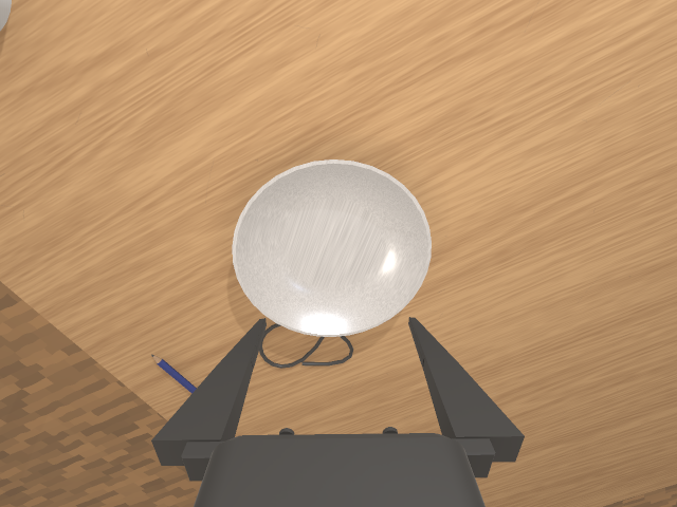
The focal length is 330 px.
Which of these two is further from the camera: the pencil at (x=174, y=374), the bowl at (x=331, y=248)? the pencil
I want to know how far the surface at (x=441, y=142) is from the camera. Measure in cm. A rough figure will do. 28 centimetres
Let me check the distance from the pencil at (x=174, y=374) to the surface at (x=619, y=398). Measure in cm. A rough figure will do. 59 centimetres
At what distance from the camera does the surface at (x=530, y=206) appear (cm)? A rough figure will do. 32 centimetres
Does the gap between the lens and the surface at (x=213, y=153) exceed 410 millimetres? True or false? false
